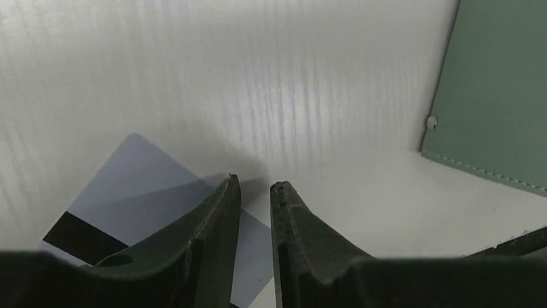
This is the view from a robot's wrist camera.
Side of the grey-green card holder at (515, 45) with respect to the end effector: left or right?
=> right
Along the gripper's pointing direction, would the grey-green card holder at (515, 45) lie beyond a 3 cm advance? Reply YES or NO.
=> YES
